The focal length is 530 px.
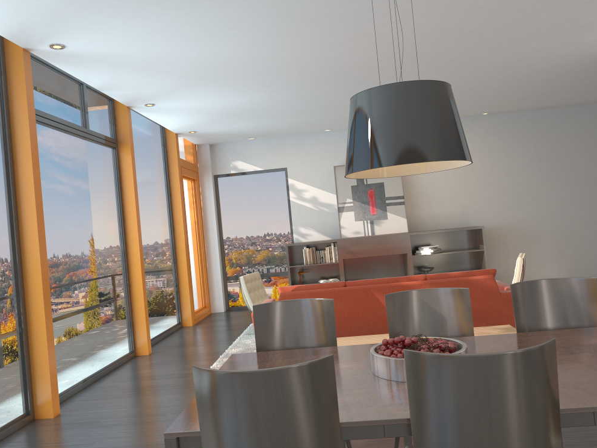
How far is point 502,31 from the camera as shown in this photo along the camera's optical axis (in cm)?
525

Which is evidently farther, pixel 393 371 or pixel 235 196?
pixel 235 196

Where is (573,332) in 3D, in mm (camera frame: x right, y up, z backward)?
(1450, -569, -2822)

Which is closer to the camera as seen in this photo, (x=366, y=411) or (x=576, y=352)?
(x=366, y=411)

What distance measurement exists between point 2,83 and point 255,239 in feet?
19.8

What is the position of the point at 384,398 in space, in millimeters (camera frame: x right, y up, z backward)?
(326, -663, -2038)

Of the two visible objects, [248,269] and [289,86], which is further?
[248,269]

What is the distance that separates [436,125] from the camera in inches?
85.4

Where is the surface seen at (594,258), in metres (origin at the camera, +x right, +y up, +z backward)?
(5.27, -0.60, -9.52)

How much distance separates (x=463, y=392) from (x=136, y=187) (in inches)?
232

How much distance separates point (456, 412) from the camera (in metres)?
1.62

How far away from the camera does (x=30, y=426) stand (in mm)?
4319

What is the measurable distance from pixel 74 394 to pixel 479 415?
15.1ft

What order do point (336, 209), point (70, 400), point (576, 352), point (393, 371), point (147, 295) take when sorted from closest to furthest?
point (393, 371)
point (576, 352)
point (70, 400)
point (147, 295)
point (336, 209)

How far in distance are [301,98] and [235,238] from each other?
3.76m

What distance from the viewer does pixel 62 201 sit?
5323 mm

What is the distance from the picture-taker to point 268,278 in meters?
10.1

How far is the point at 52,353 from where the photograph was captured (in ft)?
15.0

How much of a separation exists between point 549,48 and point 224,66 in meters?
3.61

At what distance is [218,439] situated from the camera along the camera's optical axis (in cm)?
171

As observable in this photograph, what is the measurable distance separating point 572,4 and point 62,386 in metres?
5.81

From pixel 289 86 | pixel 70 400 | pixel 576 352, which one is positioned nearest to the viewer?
pixel 576 352

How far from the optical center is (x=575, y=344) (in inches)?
101
